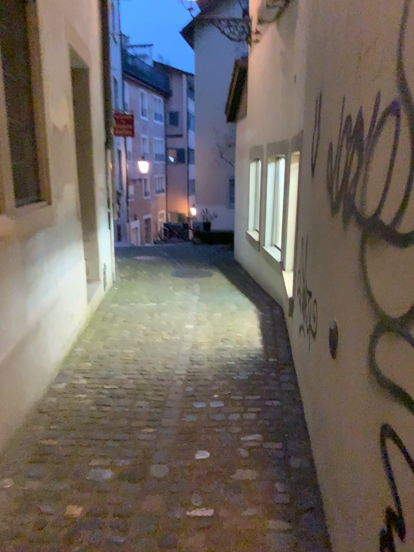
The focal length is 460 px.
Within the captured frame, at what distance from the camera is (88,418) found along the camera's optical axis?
2506mm

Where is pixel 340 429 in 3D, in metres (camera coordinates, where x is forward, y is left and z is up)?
(1.48, -0.43, -0.51)

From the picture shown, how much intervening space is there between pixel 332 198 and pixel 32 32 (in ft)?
6.94

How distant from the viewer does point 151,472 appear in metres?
2.02

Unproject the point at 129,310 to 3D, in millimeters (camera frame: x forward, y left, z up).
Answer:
(4770, 802, -424)

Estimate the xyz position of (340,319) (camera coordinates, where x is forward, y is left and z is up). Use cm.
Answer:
(154, -45, -17)

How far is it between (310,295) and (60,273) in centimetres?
188

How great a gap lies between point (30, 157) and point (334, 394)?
214 centimetres

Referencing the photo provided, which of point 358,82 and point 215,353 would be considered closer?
point 358,82

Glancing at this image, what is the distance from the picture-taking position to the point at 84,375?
3.09m

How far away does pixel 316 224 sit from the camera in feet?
7.42

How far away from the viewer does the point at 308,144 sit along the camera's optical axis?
9.18 feet

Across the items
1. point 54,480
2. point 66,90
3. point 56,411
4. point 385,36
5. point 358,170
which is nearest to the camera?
point 385,36

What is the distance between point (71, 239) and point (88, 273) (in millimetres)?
804

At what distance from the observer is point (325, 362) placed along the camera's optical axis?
1.84m

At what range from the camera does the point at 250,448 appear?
7.18 ft

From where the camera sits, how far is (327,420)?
174 cm

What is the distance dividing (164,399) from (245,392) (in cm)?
51

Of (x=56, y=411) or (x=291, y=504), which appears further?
(x=56, y=411)

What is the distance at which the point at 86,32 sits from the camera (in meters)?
4.58

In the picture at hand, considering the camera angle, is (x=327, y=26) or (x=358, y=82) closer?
(x=358, y=82)

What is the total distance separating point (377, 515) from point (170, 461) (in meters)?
1.25

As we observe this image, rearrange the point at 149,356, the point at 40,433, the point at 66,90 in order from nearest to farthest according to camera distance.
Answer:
the point at 40,433 → the point at 149,356 → the point at 66,90
